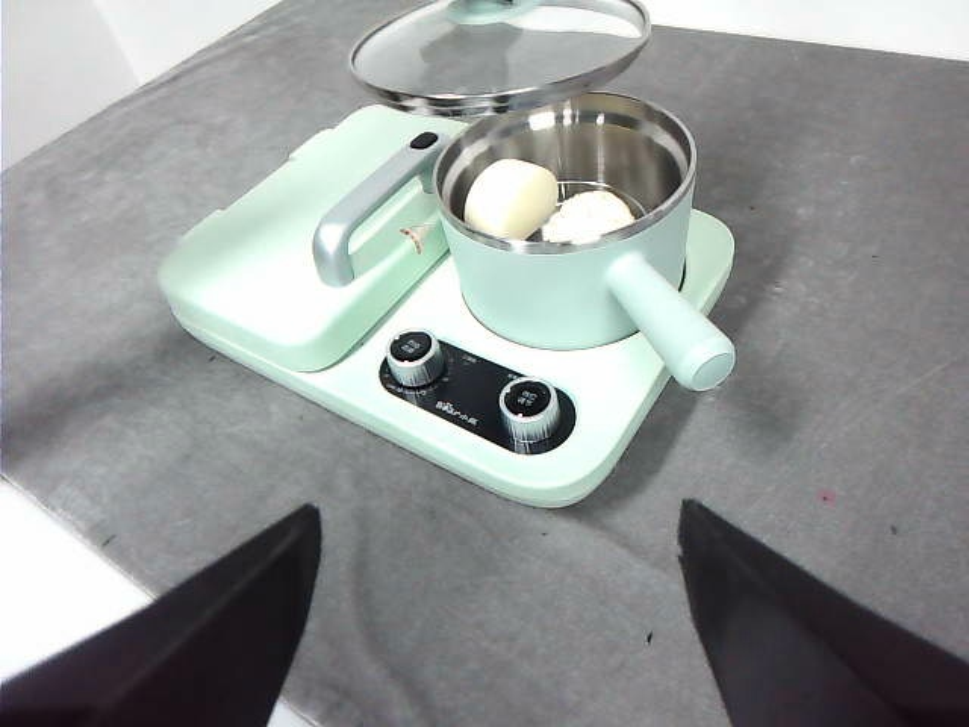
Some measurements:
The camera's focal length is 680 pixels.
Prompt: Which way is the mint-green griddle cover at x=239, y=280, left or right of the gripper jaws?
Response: Left.

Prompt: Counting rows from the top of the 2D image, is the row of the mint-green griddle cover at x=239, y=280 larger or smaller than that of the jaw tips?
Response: Smaller.

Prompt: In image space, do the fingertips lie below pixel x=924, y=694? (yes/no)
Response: No.

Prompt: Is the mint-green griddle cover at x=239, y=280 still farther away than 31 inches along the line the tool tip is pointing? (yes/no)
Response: No.

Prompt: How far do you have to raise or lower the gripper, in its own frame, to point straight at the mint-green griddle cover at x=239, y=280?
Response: 1.8 inches down.

